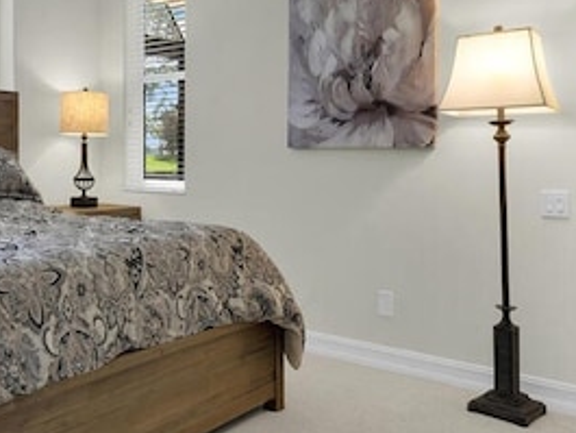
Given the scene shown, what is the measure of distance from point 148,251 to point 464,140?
5.85ft

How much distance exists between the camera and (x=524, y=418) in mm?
3117

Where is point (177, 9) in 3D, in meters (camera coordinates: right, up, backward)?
(-0.74, 1.38, -4.43)

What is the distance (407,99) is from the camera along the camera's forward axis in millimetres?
3549

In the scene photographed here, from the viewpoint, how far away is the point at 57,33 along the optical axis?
4.41m

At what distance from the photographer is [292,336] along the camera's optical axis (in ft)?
9.89

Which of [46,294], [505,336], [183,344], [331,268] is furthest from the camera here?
[331,268]

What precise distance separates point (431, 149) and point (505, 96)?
2.07 feet

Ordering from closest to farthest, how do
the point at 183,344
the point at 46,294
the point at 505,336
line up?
the point at 46,294 < the point at 183,344 < the point at 505,336

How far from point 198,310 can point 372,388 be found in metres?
1.27

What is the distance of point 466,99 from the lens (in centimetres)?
303

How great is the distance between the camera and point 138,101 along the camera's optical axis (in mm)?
4658

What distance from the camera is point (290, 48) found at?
3861 millimetres

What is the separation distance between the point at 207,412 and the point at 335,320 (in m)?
1.41

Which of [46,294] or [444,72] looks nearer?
[46,294]

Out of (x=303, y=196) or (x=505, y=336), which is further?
(x=303, y=196)

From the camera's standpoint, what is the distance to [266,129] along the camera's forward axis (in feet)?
13.2

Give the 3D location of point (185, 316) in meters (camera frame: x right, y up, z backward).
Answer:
(-0.37, -0.35, -2.42)

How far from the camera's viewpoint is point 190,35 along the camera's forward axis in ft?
14.0

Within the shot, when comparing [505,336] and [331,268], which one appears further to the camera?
[331,268]

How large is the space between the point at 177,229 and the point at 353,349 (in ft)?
5.23

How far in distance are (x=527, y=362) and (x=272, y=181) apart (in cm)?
153

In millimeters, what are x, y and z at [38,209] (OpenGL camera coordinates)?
(-1290, 27, -3372)
